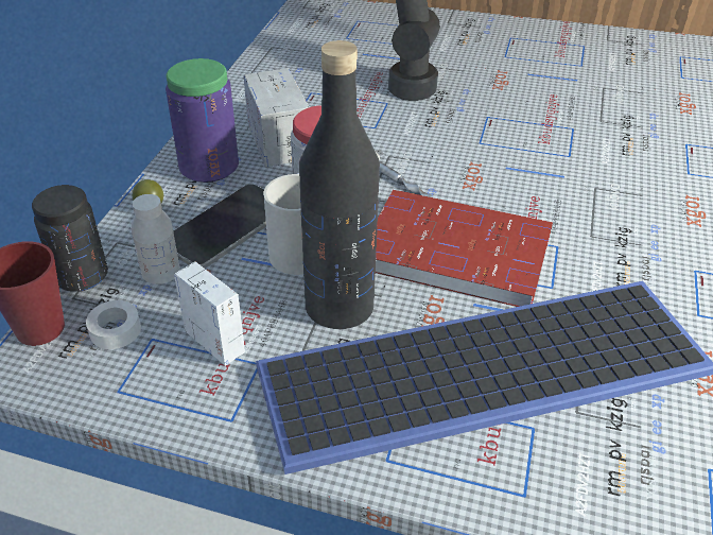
Relative to the camera, is the point at (189, 65) nearer than the box at (210, 312)?
No

depth check: the bottle at (338, 201) vs the book at (462, 247), which is farther
The book

The point at (158, 104) and the point at (302, 300): which is further from the camera?
The point at (158, 104)

i need the depth for the jar at (70, 237)
About 796 millimeters

I'd like the distance from the camera to the point at (33, 204).
About 789 millimeters

Does the point at (52, 295) fall at a range of less than 2000 millimeters from the camera?
Yes

